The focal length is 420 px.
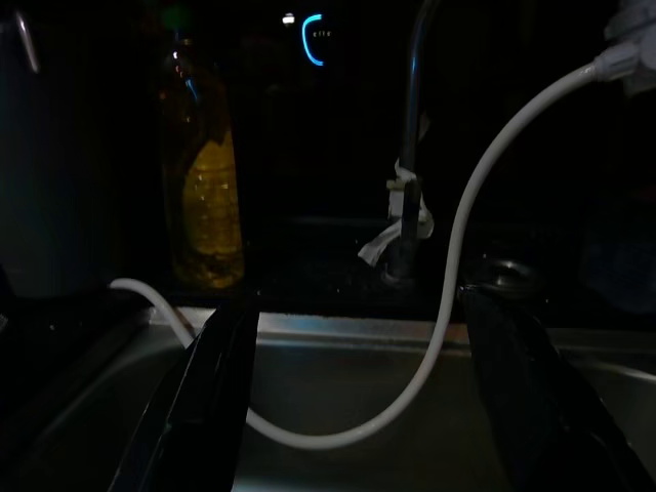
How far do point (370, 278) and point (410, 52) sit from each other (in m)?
0.220

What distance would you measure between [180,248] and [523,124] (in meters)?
0.340

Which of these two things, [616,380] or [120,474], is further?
[616,380]

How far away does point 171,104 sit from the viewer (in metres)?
0.386

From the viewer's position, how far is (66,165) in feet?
1.214

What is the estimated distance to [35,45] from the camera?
27.8 cm

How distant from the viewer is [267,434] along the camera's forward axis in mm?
361

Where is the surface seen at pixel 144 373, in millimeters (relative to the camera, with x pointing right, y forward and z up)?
(-166, 370, -121)

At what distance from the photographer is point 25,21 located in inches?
10.95

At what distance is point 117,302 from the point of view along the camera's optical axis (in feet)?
1.371

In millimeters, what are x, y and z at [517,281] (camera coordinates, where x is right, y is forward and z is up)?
(187, 415, -43)

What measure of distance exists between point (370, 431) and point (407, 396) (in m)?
0.042

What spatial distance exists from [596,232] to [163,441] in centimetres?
44.6

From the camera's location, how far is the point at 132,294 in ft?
1.408

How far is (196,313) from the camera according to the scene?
1.362 feet

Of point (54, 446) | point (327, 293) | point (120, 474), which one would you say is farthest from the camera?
point (327, 293)

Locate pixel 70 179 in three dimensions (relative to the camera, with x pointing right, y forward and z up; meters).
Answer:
(-0.235, 0.375, 0.053)

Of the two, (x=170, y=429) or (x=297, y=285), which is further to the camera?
(x=297, y=285)

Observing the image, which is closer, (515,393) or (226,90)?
(515,393)

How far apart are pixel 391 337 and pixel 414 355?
0.026 meters

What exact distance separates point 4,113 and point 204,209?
17.4cm

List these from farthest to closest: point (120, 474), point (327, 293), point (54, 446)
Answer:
point (327, 293) → point (54, 446) → point (120, 474)

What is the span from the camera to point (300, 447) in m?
0.357
